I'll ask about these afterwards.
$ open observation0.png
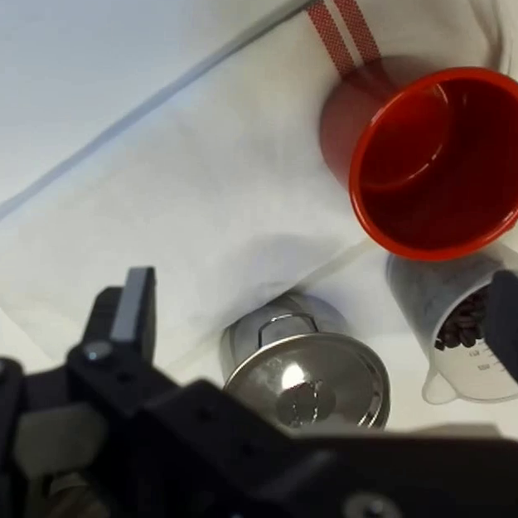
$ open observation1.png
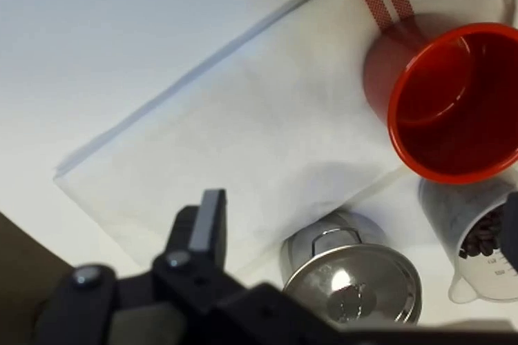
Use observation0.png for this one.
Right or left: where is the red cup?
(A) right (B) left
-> A
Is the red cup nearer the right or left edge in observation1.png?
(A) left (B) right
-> B
